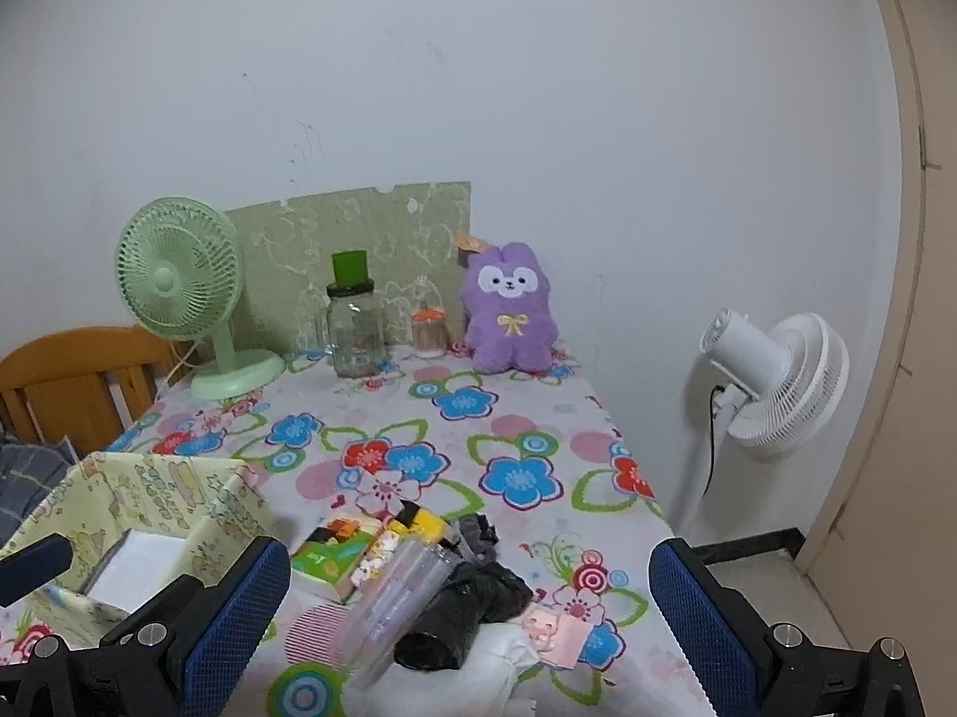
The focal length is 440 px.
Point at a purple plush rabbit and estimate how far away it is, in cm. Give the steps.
Pixel: (508, 307)
Opposite edges: (465, 313), (549, 305)
Apparent size = √((549 - 465)² + (313 - 305)²) = 84 px
True size ≈ 12.8 cm
Depth = focal length · true size / apparent size = 440 · 12.8 / 84 = 67.0 cm
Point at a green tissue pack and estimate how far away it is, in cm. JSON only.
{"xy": [335, 555], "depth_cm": 29.9}
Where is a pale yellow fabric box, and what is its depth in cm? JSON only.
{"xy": [169, 499], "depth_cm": 30.1}
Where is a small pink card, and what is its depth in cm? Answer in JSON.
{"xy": [557, 633], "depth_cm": 25.6}
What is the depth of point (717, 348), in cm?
62.2
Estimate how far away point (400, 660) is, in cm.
20.3
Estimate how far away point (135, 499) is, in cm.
30.6
